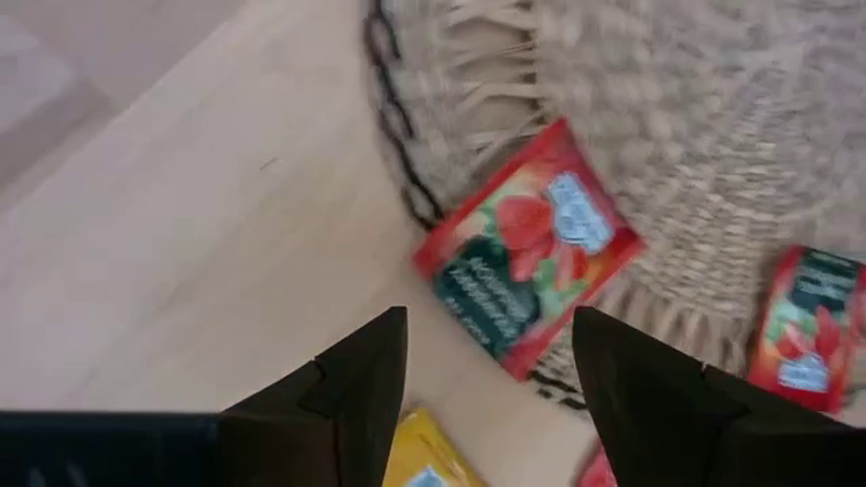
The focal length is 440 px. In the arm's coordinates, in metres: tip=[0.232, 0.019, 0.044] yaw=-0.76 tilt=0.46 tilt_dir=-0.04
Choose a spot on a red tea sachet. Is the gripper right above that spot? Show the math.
Red tea sachet: at (529, 260)
Going straight down, the gripper lands at: (419, 295)
Gap right in the image ≈ 0.037 m
Gap up in the image ≈ 0.012 m
Image right, in the arm's axes = (cos(yaw), sin(yaw)) = (cos(-0.76), sin(-0.76)) = (0.725, -0.689)
Image up, in the arm's axes = (-sin(yaw), cos(yaw)) = (0.689, 0.725)
Move = gap right · image right + gap up · image up = 0.037 · (0.725, -0.689) + 0.012 · (0.689, 0.725) = (0.035, -0.017) m
Goal = tip + move = (0.232, 0.019) + (0.035, -0.017) = (0.267, 0.002) m
Distance to move = √(0.035² + (-0.017)²) = 0.039 m
Lined up (within 0.02 m)? 0.039 ≥ 0.02, so no
